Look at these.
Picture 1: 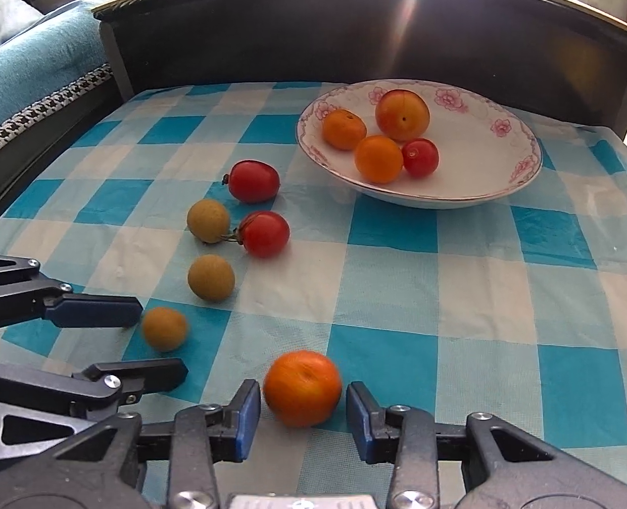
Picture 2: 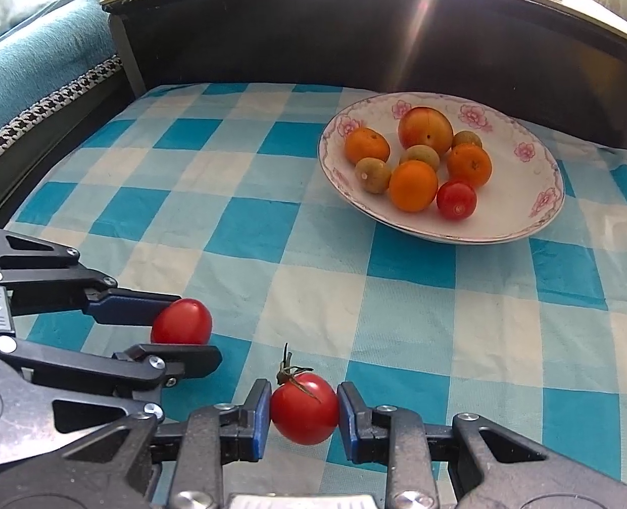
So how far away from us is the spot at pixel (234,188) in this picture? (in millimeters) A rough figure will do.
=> 294 mm
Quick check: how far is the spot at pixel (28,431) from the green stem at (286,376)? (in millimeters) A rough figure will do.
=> 94 mm
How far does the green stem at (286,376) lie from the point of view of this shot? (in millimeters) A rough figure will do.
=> 137 mm
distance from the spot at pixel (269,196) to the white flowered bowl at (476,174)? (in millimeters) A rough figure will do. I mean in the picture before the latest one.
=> 151 mm
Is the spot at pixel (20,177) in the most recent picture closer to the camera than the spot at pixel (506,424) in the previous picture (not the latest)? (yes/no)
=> no
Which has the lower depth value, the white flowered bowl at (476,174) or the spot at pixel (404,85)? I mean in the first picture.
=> the white flowered bowl at (476,174)
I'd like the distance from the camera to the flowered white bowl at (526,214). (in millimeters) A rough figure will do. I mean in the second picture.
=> 233 mm
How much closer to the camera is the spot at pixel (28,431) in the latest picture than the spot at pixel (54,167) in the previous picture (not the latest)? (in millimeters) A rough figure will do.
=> 264 mm
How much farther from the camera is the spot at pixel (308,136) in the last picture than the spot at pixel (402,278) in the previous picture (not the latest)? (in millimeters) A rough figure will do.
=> 124 mm
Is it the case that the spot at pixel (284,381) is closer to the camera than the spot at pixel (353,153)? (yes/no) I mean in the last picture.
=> yes
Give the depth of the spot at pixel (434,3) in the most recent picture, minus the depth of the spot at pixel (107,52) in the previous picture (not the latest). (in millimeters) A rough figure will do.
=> -135 mm
